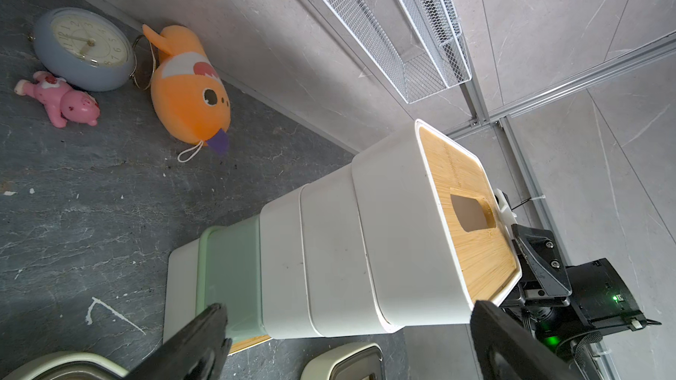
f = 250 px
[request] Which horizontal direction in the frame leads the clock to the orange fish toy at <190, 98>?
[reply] right
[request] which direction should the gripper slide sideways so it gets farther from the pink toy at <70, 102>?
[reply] right
